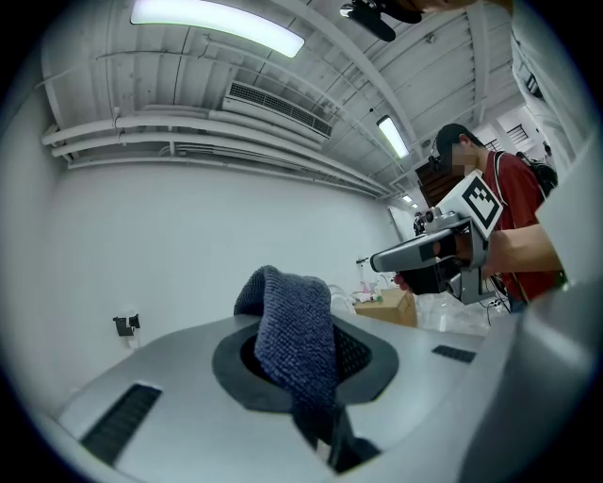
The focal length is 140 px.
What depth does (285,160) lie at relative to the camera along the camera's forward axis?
1.736 meters

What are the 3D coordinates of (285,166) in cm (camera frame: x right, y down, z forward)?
(-24.0, -103.8, 189.2)

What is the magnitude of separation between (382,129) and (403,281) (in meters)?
2.151

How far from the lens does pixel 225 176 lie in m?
1.396

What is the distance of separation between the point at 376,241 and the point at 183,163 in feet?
11.895

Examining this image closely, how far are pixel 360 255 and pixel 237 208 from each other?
2086 millimetres

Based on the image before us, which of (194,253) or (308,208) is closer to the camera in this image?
(194,253)

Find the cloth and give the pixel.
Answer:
[294, 332]

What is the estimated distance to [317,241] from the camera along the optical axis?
6.210ft

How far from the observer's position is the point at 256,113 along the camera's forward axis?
105.0cm

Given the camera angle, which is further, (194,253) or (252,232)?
(252,232)

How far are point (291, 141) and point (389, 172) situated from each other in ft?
9.700

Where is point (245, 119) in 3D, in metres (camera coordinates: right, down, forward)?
(-0.529, -1.125, 1.045)

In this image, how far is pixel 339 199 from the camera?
105.56 inches

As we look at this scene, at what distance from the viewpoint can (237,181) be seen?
4.828 ft

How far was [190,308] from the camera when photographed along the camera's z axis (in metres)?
0.847

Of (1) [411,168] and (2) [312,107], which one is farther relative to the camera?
(1) [411,168]

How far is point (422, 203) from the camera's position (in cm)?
464.0
